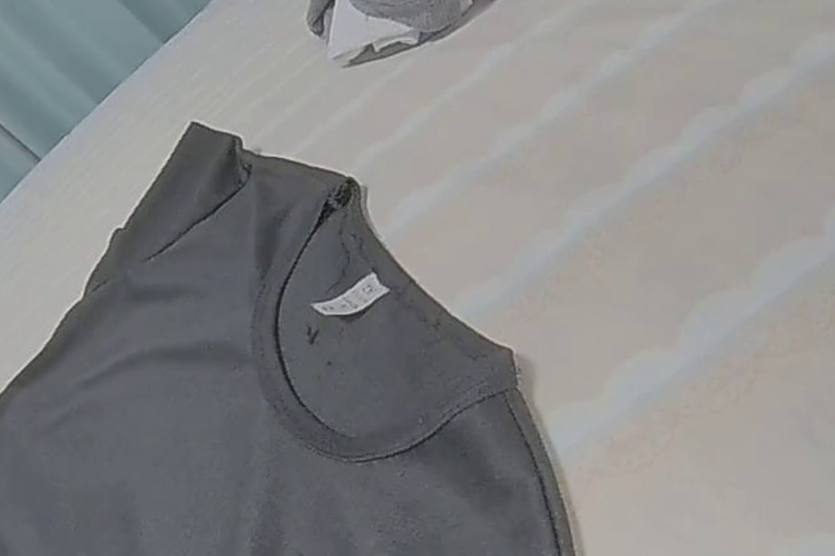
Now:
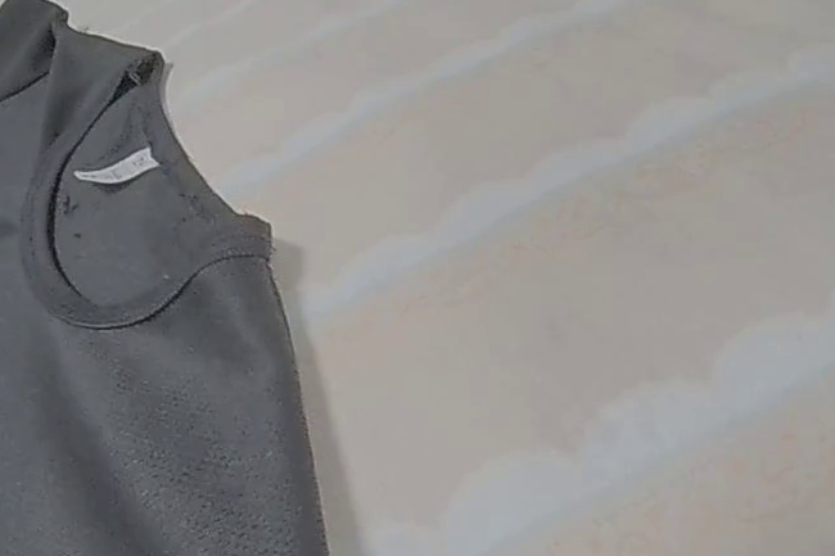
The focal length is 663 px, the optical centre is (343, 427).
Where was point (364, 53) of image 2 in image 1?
[558, 166]
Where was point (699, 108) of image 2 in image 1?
out of view
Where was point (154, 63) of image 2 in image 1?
[350, 188]
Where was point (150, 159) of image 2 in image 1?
[379, 287]
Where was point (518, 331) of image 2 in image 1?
[776, 432]
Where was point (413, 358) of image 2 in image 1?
[690, 464]
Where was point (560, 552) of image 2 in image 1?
out of view
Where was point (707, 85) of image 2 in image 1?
out of view
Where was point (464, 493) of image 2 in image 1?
out of view
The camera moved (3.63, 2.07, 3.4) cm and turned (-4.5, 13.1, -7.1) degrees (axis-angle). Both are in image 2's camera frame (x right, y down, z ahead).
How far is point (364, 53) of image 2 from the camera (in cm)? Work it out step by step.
Same point in image 1: (558, 166)
Lens distortion: too large to triangulate
Estimated depth ≈ 23.3 cm
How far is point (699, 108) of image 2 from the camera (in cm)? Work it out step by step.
Same point in image 1: out of view, so can't triangulate
Estimated depth ≈ 15.7 cm
